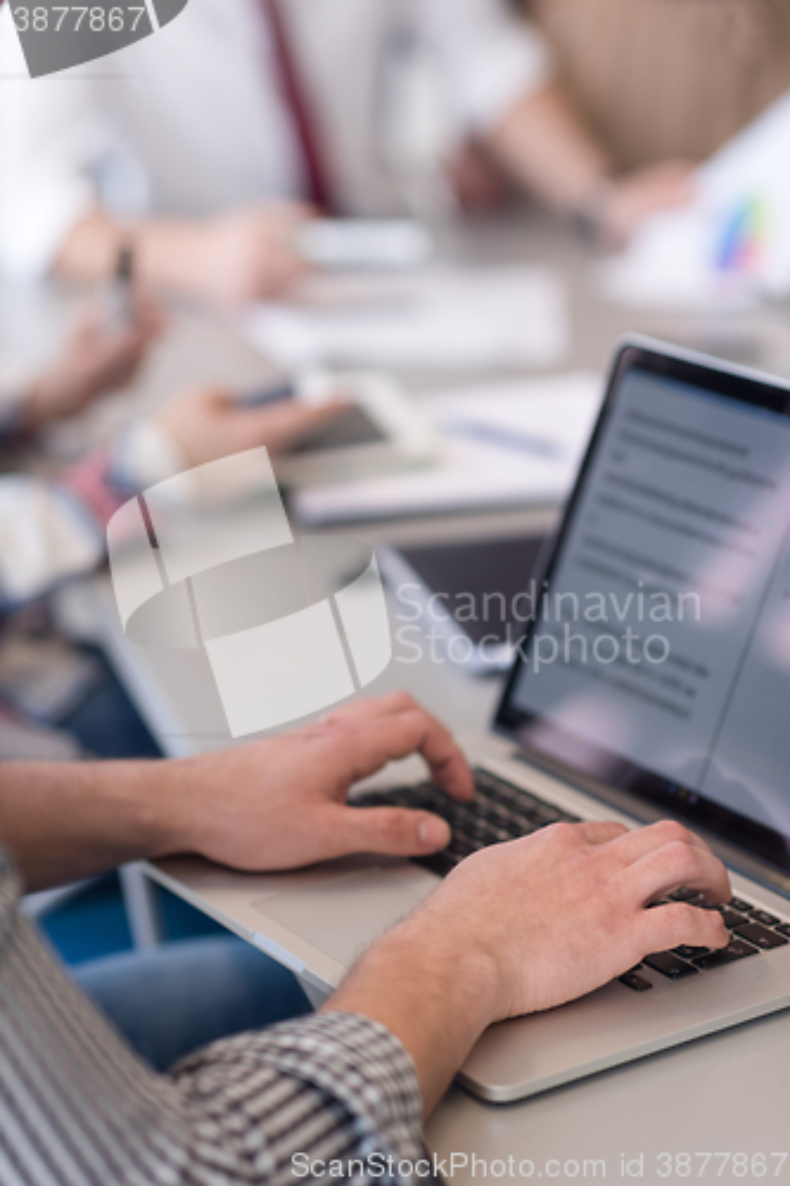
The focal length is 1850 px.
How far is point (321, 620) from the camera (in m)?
0.922
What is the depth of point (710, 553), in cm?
93.3
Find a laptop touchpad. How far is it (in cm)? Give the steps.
Location: (349, 907)
Edge pixels: (274, 921), (437, 883)
Size in pixels = √((437 − 274)² + (921 − 883)²) = 167 px
Actual size ≈ 8.0 cm
Distance from the camera = focal length × actual size / size in pixels = 1850 × 8.0 / 167 = 88.6 cm
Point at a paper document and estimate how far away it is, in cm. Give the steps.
Location: (418, 321)
Edge pixels: (243, 328), (565, 316)
Size in pixels = √((565 − 243)² + (328 − 316)²) = 322 px
Actual size ≈ 29.8 cm
Distance from the camera = focal length × actual size / size in pixels = 1850 × 29.8 / 322 = 171.2 cm
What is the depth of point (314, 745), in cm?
93.7
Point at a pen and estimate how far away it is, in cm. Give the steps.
Location: (504, 437)
Edge pixels: (447, 425), (561, 451)
Size in pixels = √((561 − 447)² + (451 − 425)²) = 117 px
Actual size ≈ 9.0 cm
Distance from the camera = focal length × actual size / size in pixels = 1850 × 9.0 / 117 = 142.3 cm
